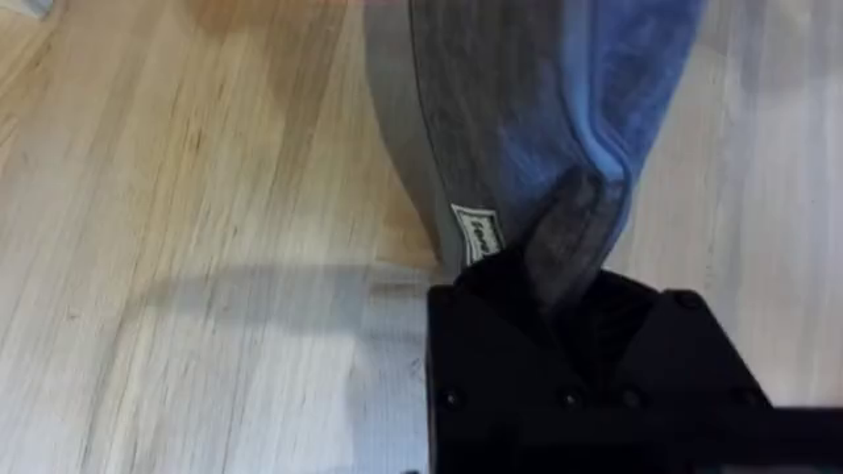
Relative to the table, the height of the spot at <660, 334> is 0.153 m.
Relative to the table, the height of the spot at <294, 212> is 0.000 m.
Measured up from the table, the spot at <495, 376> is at 0.155 m.
